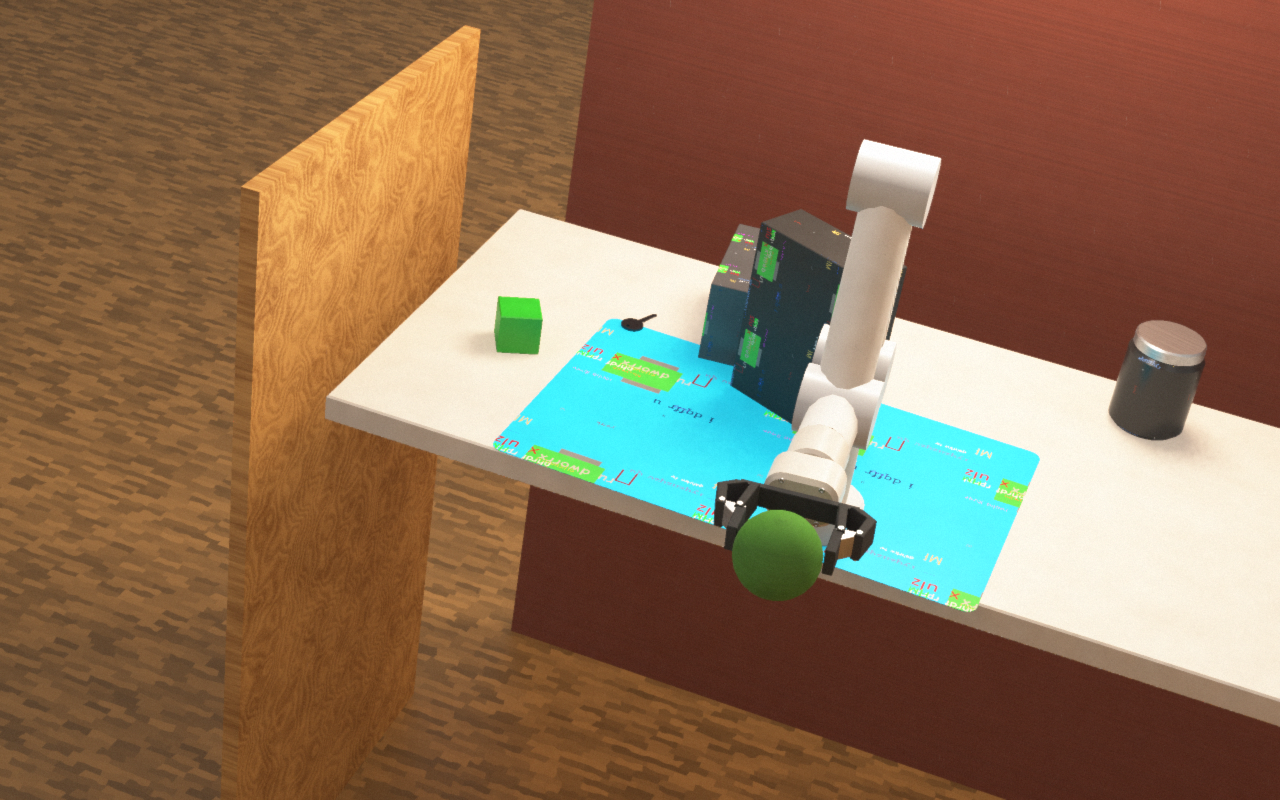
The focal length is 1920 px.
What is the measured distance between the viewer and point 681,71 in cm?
243.8

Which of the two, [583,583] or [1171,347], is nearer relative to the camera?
[1171,347]

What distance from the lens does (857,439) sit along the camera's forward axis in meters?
1.685

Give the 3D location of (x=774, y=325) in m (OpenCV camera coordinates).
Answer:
(0.139, -0.077, 1.992)

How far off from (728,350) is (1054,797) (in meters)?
1.042

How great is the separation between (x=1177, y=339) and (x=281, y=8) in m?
3.428

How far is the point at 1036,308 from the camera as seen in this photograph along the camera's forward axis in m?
2.423

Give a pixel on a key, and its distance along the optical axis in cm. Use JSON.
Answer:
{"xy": [635, 323], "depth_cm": 214.7}

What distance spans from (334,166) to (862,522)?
2.427ft

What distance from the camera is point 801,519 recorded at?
1.512 meters

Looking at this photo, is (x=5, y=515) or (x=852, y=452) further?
(x=5, y=515)

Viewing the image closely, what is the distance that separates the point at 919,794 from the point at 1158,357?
3.181 ft

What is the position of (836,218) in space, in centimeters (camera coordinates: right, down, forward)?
(25.1, -23.2, 245.9)

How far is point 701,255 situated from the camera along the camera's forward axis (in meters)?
2.550

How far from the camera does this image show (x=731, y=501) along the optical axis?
1589mm

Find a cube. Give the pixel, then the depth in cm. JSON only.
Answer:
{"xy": [518, 325], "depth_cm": 204.3}

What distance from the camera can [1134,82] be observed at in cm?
225.0

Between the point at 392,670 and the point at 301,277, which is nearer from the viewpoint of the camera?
the point at 301,277

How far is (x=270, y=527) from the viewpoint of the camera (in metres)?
2.110
